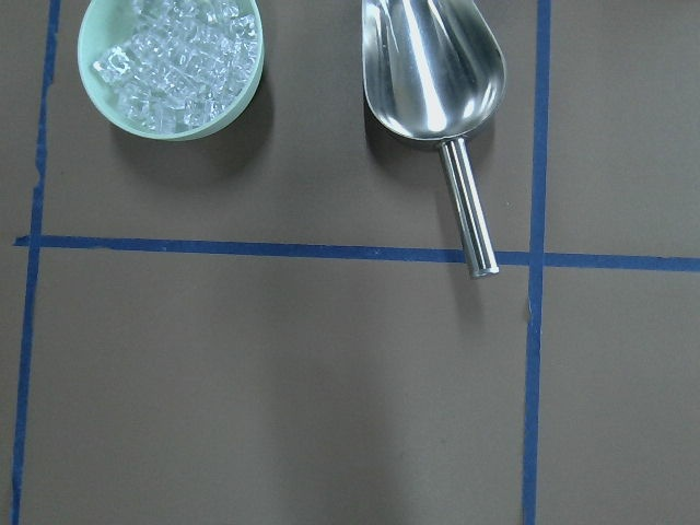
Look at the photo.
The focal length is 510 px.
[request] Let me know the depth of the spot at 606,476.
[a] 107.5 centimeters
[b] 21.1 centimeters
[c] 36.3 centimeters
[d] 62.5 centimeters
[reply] [c] 36.3 centimeters
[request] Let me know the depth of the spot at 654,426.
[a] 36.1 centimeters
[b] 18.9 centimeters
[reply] [a] 36.1 centimeters
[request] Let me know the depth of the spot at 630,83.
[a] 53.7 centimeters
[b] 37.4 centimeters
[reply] [b] 37.4 centimeters
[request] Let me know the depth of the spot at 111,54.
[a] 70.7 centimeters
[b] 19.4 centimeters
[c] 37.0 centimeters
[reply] [c] 37.0 centimeters
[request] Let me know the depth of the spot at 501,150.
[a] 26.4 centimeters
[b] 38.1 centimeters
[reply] [b] 38.1 centimeters
